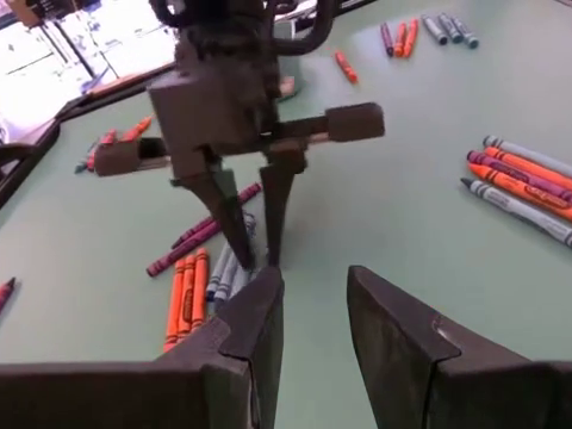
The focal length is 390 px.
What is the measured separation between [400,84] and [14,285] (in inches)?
17.68

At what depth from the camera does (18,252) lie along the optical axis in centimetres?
43.5

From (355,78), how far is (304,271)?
26.4 centimetres

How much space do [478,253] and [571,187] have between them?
2.57 inches

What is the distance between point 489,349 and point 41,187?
0.626 meters

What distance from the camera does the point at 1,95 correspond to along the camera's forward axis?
3.764 meters

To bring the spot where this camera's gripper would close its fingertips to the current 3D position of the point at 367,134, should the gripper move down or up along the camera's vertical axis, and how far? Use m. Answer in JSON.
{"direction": "up", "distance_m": 0.066}

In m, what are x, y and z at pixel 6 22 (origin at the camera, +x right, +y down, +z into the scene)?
(-2.550, -1.756, 3.454)

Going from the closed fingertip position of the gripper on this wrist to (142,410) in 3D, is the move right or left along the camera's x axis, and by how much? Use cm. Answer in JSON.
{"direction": "left", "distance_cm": 2.2}

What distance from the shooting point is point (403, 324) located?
71 mm

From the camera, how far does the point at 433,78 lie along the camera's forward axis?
0.387 m

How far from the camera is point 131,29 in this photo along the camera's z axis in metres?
3.748

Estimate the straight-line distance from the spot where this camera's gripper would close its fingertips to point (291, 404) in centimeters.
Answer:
12.7

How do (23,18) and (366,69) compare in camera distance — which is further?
(23,18)

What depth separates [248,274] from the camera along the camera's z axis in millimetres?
282

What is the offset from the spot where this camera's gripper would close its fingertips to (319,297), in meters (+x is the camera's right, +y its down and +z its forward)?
(0.014, 0.033, 0.138)

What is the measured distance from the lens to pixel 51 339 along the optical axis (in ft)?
1.022

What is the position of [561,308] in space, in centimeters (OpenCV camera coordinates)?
(13.7, 4.6, 19.2)

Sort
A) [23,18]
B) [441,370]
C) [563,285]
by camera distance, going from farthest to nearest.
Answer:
[23,18] → [563,285] → [441,370]

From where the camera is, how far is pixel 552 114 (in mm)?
290

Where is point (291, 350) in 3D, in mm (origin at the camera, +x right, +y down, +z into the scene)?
(3, 81, 228)

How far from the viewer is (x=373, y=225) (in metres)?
0.274

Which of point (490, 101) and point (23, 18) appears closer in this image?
point (490, 101)

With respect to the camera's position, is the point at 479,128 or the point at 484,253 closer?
the point at 484,253

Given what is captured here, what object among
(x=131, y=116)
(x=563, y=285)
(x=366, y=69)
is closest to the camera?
(x=563, y=285)

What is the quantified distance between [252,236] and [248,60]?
14.4 centimetres

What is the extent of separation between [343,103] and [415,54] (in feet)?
0.351
